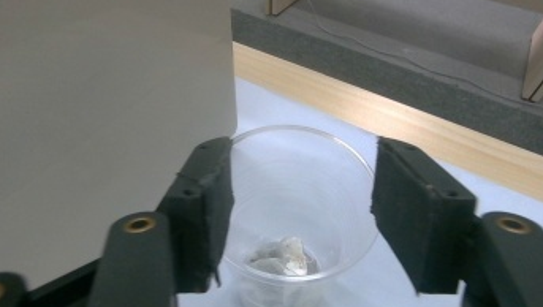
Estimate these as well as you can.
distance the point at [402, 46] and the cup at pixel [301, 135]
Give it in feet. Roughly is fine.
5

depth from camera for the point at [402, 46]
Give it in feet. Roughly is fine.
5

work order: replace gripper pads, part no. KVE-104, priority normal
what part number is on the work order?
KVE-104

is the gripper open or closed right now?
it's open

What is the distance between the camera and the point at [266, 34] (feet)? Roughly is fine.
5

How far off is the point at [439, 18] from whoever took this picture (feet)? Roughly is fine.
6

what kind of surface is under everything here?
it's a pale, whitish-blue flat surface with a light wood strip along its far edge.

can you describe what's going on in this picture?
two black gripper fingers are on either side of a clear, round container with some whitish, crumpled-looking bits at the bottom. a plain greyish panel fills the left side. behind the container there's a strip of light wood and a grey surface with a thin cable on it.

